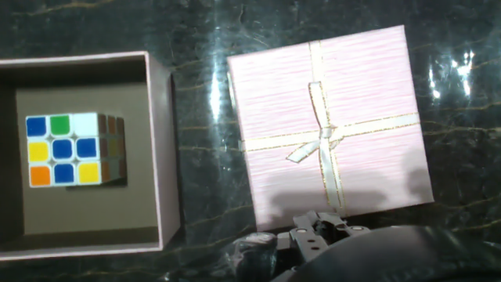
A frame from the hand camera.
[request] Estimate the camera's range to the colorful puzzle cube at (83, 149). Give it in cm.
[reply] Looks like 27.3 cm.
